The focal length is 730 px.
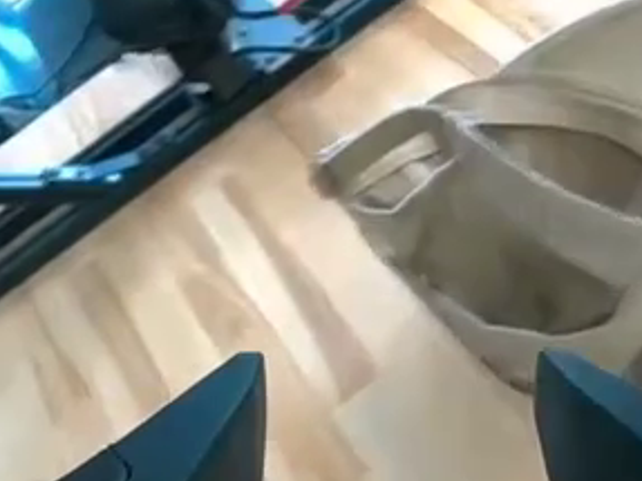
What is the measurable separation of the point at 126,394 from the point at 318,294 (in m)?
0.16

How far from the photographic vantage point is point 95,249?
62.6 cm

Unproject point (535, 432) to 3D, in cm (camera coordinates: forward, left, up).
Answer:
(41.1, -12.4, -11.1)

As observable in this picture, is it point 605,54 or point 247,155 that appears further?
point 247,155

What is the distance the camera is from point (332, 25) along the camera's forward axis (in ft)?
2.11

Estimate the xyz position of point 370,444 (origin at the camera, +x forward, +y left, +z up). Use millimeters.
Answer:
(444, -31, -126)

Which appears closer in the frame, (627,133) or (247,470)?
(247,470)

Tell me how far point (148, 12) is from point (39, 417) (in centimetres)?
31.3

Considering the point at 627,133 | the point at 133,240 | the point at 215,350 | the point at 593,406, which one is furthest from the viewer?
the point at 133,240

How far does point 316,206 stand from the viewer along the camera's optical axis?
561 millimetres

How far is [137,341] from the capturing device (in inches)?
21.86

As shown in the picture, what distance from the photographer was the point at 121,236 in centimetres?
62.3

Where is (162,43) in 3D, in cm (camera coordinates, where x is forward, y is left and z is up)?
(57.9, 12.3, 15.3)

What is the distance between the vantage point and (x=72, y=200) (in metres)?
0.61

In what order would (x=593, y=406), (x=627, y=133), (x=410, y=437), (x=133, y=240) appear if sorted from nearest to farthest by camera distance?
(x=593, y=406) → (x=627, y=133) → (x=410, y=437) → (x=133, y=240)

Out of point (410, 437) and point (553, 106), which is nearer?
point (553, 106)

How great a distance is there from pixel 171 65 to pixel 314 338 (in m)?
0.34

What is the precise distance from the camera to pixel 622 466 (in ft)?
0.26

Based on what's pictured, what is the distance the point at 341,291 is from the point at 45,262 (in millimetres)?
283

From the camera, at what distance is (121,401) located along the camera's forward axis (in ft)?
1.74

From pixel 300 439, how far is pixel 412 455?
0.07 meters

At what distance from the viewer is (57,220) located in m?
0.64

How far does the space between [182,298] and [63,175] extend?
147 millimetres
